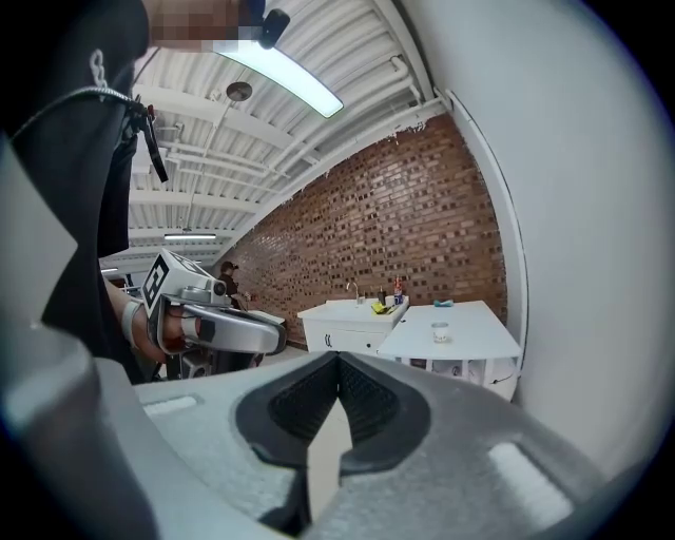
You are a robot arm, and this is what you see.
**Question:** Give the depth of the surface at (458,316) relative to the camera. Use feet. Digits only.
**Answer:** 2.8

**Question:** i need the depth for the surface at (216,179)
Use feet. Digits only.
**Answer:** 6.7

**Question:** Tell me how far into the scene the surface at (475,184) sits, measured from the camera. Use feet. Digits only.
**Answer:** 3.2

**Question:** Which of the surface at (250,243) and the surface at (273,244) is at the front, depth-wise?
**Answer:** surface at (273,244)

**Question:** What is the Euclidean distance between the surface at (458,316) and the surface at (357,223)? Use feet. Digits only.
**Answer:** 4.3

